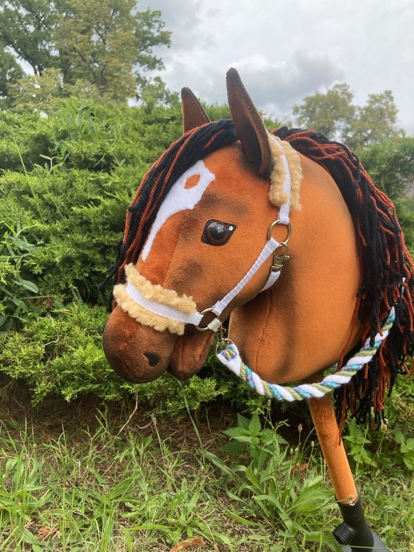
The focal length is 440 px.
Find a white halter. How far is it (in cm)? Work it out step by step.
Location: (242, 283)
Edge pixels: (171, 319), (288, 221)
Size in pixels = sqrt((288 - 171)^2 + (319 - 221)^2) = 153 px
Real size: about 16.3 cm
Depth = focal length * real size / size in pixels = 440 * 16.3 / 153 = 46.9 cm
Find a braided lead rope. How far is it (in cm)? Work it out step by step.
Location: (305, 389)
Edge pixels: (241, 379), (374, 355)
Size in pixels = sqrt((374 - 241)^2 + (379 - 355)^2) = 135 px
Real size: about 16.2 cm
Depth = focal length * real size / size in pixels = 440 * 16.2 / 135 = 52.8 cm
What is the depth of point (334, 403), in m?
0.63
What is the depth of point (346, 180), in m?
0.53
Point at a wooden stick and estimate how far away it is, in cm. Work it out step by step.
Location: (333, 448)
Edge pixels: (318, 399), (349, 502)
Size in pixels = sqrt((349 - 318)^2 + (502 - 399)^2) = 108 px
Real size: about 15.5 cm
Depth = focal length * real size / size in pixels = 440 * 15.5 / 108 = 63.1 cm
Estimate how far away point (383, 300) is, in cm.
52.8
